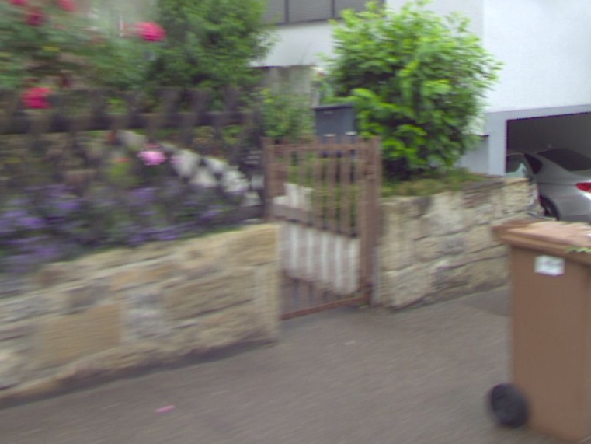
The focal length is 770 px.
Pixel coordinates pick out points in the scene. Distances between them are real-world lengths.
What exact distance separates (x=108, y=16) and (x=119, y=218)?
1.19m

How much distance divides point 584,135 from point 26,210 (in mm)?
13790

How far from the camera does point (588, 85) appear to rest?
1211 centimetres

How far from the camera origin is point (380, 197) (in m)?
5.53

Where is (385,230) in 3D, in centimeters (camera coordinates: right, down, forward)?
(62, 5, 554)

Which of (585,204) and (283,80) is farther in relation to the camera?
(585,204)

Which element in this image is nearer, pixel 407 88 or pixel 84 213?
pixel 84 213

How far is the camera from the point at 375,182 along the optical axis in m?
6.05

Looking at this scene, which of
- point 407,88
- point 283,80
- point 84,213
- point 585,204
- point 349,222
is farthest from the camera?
point 585,204

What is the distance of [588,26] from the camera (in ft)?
39.2

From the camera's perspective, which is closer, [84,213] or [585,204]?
[84,213]

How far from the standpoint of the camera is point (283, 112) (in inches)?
294

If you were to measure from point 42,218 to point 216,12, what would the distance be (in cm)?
480

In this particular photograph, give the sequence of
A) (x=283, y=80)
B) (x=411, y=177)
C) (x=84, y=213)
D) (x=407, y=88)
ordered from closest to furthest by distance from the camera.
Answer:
(x=84, y=213)
(x=407, y=88)
(x=411, y=177)
(x=283, y=80)

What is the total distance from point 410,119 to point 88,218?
323 cm

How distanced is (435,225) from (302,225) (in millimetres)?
982

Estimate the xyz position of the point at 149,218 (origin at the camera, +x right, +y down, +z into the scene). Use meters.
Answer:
(-0.78, -0.02, 4.05)

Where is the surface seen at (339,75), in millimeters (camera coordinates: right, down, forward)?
(357, -1148, 6290)

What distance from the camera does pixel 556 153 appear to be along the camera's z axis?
13.6 m

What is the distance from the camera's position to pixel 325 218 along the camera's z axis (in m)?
6.00

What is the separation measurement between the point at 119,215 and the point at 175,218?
1.14 feet

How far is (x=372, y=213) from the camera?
5.54 m

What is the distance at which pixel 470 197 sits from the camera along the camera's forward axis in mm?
6158
